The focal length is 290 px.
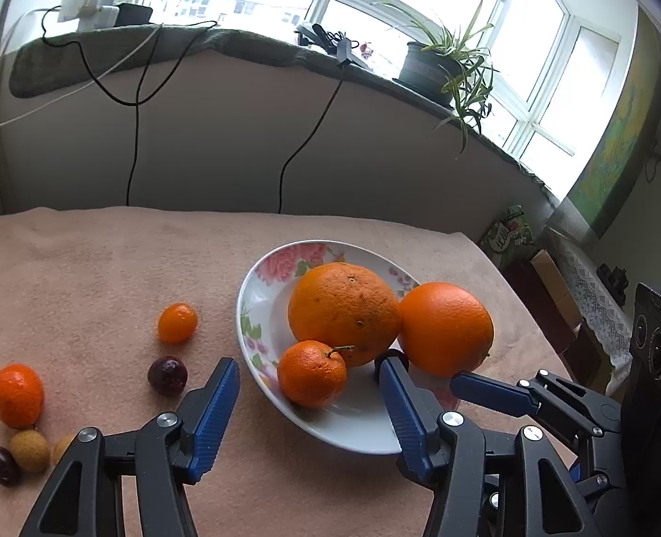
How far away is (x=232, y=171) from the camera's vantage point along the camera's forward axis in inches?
15.24

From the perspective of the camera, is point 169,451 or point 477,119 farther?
point 477,119

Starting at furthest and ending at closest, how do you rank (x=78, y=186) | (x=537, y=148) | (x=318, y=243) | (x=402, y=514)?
(x=537, y=148)
(x=78, y=186)
(x=318, y=243)
(x=402, y=514)

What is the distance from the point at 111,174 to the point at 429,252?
0.460 metres

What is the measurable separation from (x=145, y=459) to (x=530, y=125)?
90.61 inches

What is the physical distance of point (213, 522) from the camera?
0.093m

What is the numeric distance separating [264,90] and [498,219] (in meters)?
0.758

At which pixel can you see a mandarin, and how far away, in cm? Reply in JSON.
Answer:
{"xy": [311, 374], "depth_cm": 13.3}

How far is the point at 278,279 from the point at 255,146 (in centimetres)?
25.6

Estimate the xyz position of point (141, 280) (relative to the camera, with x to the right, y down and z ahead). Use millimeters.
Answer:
(-142, 7, 184)

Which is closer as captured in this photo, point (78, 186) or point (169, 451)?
point (169, 451)

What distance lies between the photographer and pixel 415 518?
0.404ft

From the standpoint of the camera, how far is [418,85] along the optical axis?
471 mm

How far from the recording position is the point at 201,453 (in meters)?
0.063

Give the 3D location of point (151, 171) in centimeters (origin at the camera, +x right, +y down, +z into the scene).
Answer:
(-24.4, -14.0, 33.0)

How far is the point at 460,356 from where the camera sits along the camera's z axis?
6.37 inches

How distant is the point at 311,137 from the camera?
40.2 cm

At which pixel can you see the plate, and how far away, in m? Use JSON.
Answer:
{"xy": [263, 304], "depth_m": 0.186}

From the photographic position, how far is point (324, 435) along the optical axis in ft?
0.415
